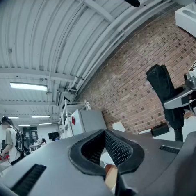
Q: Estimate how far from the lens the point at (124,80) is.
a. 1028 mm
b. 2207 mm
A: a
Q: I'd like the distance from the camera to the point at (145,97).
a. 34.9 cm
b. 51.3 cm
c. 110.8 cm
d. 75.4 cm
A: d
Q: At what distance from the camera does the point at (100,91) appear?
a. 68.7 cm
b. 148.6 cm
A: b
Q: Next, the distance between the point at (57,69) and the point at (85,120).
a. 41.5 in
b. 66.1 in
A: b
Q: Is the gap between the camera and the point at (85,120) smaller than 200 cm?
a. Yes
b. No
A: a
